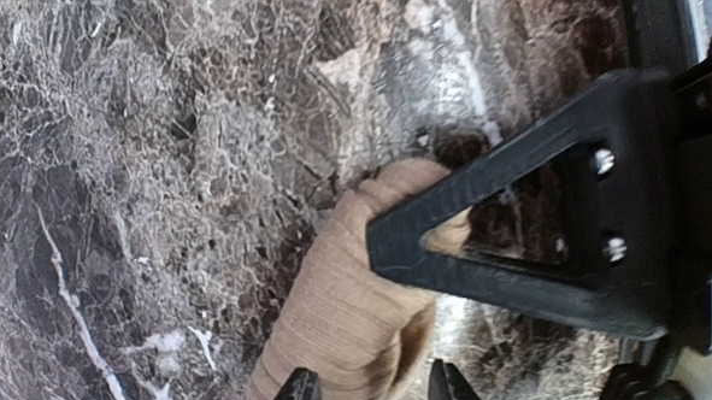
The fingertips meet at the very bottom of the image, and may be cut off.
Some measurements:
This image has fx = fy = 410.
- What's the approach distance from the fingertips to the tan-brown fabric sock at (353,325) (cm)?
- About 2.1 cm.
